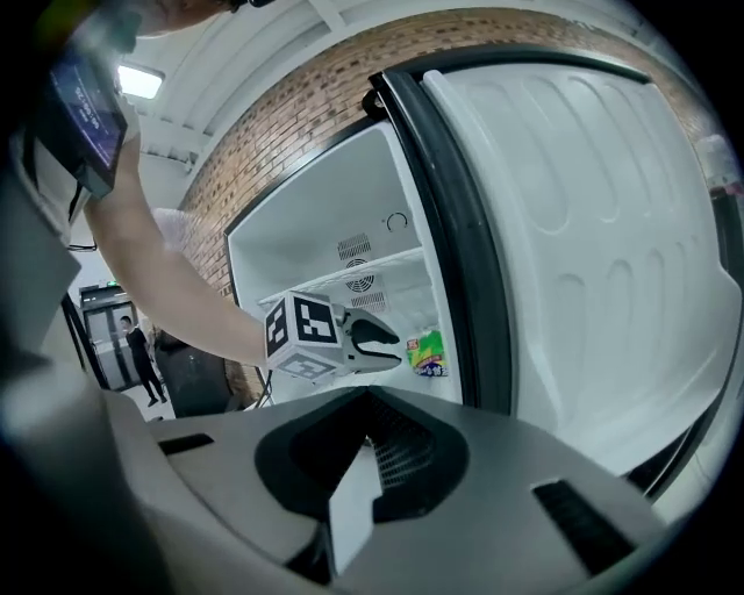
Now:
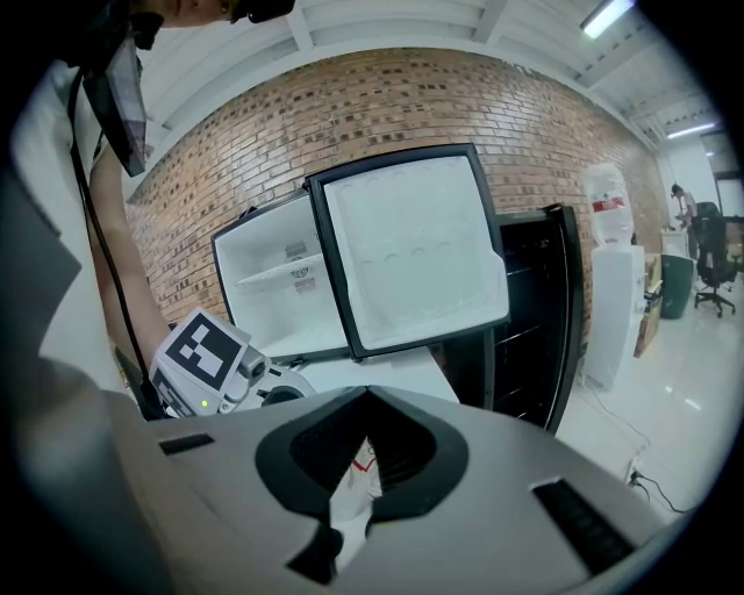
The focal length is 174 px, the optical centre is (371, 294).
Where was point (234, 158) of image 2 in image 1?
[273, 146]
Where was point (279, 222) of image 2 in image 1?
[323, 197]
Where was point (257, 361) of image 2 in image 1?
moved
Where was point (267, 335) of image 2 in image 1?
hidden
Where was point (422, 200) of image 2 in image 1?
out of view
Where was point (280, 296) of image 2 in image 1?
hidden
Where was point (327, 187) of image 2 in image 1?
[431, 78]
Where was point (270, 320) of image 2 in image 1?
hidden
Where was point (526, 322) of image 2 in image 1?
out of view
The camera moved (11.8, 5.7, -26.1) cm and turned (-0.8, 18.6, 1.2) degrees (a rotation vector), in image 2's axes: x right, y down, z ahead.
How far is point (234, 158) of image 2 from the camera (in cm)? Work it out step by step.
Match in image 1: (273, 146)
Lens distortion: too large to triangulate
Depth by eye: about 70.2 cm
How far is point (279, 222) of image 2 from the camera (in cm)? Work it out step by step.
Match in image 1: (323, 197)
Lens distortion: too large to triangulate
Depth by eye: about 50.2 cm
